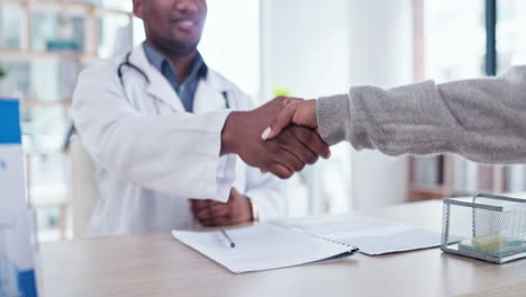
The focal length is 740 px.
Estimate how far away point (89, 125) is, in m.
1.362
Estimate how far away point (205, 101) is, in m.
1.461
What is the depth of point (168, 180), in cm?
123.9
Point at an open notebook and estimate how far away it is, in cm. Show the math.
Position in the image: (264, 248)
Edge pixels: (172, 234), (356, 250)
Span in the image = sqrt((356 - 172)^2 + (250 - 234)^2) = 185 px
Real span: about 25.8 cm
Distance = focal length * real span / span in the image = 740 * 25.8 / 185 = 103.2 cm
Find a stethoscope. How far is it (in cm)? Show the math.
Position in the image: (147, 79)
Edge pixels: (118, 66), (229, 100)
Span in the image = sqrt((229 - 118)^2 + (100 - 66)^2) = 116 px
Real span: about 22.8 cm
Distance = focal length * real span / span in the image = 740 * 22.8 / 116 = 145.4 cm
